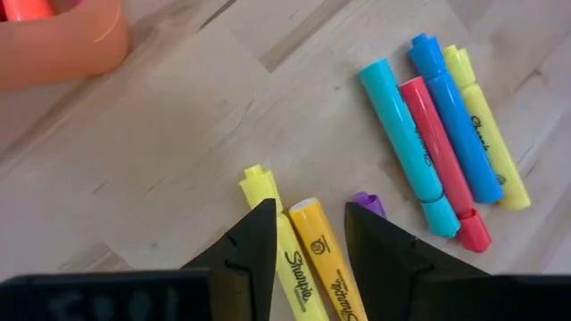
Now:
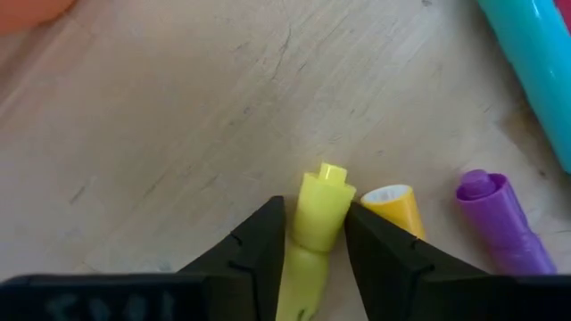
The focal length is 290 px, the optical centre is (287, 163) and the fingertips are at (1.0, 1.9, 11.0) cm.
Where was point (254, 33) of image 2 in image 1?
[231, 96]
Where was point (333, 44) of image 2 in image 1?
[279, 106]
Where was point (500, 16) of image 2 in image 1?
[377, 104]
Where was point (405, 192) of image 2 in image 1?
[315, 203]
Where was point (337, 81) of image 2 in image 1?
[280, 129]
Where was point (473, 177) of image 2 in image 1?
[359, 196]
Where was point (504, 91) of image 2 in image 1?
[382, 145]
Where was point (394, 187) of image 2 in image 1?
[308, 200]
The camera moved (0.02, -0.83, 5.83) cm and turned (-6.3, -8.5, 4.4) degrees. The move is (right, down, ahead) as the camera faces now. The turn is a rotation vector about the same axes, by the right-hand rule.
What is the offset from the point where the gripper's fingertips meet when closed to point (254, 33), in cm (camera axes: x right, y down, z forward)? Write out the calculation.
In image 1: (231, 96)
Lens distortion: small
Corrected for the turn = (231, 96) rotated by (6.3, 8.5, -4.4) degrees = (267, 66)
Shift in y = 66 - 33 = 33 px
Pixels from centre = 66 - 163 = -97 px
Depth = (focal length * move down - pixels from centre * move ahead) / shift = (290 * (-0.83) - (-97) * 5.83) / 33 = (-240.7 - (-565.51)) / 33 = 324.81 / 33 = 9.8 cm
Right of the camera = (x - centre x) * depth / focal length = (254 - 287) * 9.8 / 290 = -1.1 cm
Down from the camera = (y - centre y) * depth / focal length = (33 - 163) * 9.8 / 290 = -4.4 cm
Offset = (right, down, depth) - fingertips = (-1.1, -4.4, 9.8) - (1.0, 1.9, 11.0) = (-2.1, -6.3, -1.2) cm
Between the fingers? no
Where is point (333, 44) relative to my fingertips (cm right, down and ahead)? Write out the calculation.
In image 1: (279, 106)
Lens distortion: small
Corrected for the turn = (279, 106) rotated by (6.3, 8.5, -4.4) degrees = (317, 71)
Shift in y = 71 - 44 = 27 px
Pixels from centre = 71 - 163 = -92 px
Depth = (focal length * move down - pixels from centre * move ahead) / shift = (290 * (-0.83) - (-92) * 5.83) / 27 = (-240.7 - (-536.36)) / 27 = 295.66 / 27 = 11.0 cm
Right of the camera = (x - centre x) * depth / focal length = (333 - 287) * 11.0 / 290 = 1.7 cm
Down from the camera = (y - centre y) * depth / focal length = (44 - 163) * 11.0 / 290 = -4.5 cm
Offset = (right, down, depth) - fingertips = (1.7, -4.5, 11.0) - (1.0, 1.9, 11.0) = (0.7, -6.4, 0.0) cm
Between the fingers? no
